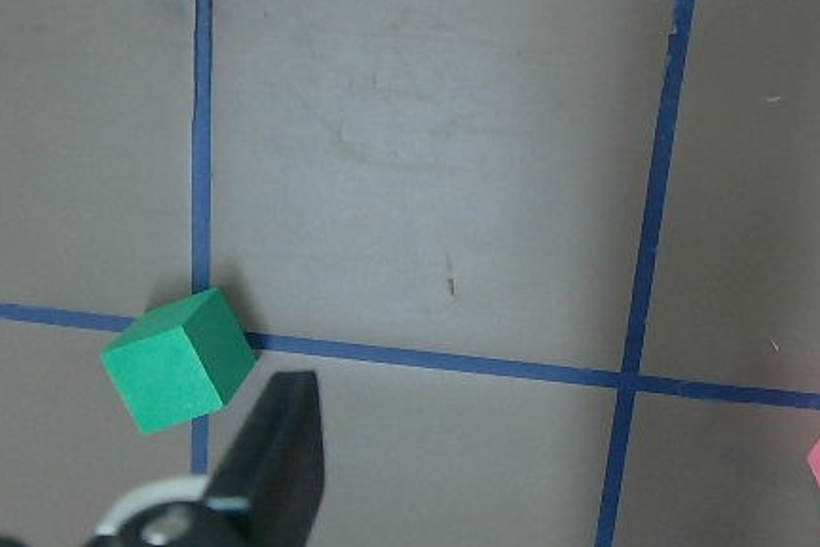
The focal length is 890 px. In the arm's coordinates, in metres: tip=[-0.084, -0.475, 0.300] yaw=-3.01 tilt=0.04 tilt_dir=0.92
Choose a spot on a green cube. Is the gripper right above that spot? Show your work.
Green cube: at (179, 361)
Where the gripper would land: (575, 107)
Gap right in the picture ≈ -0.197 m
Gap up in the picture ≈ -0.115 m
Picture right, in the arm's axes = (cos(yaw), sin(yaw)) = (cos(-3.01), sin(-3.01)) = (-0.991, -0.131)
Picture up, in the arm's axes = (-sin(yaw), cos(yaw)) = (0.131, -0.991)
Move = gap right × picture right + gap up × picture up = -0.197 × (-0.991, -0.131) + (-0.115) × (0.131, -0.991) = (0.180, 0.140) m
Target = tip + move = (-0.084, -0.475) + (0.180, 0.140) = (0.096, -0.335) m
Length of the move = √(0.180² + 0.140²) = 0.228 m
Lined up (within 0.02 m)? 0.228 ≥ 0.02, so no
